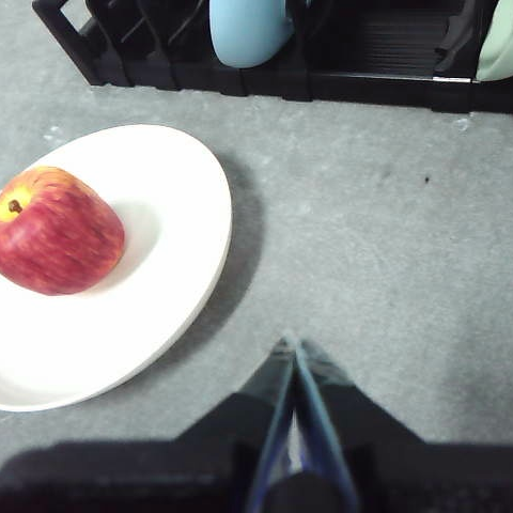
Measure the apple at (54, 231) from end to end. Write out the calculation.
Physical size ≈ 6.6 cm
Edge pixels: (14, 282), (89, 188)
Size in pixels = √((89 − 14)² + (282 − 188)²) = 120 px
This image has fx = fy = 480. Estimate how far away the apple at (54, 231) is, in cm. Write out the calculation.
Depth = focal length × physical size ÷ size in pixels = 480 × 6.6 ÷ 120 = 26.4 cm
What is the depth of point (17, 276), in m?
0.266
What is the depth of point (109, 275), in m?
0.309
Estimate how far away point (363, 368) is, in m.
0.237
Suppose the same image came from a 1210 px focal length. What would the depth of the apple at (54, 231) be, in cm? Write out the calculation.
Depth = focal length × physical size ÷ size in pixels = 1210 × 6.6 ÷ 120 = 66.5 cm
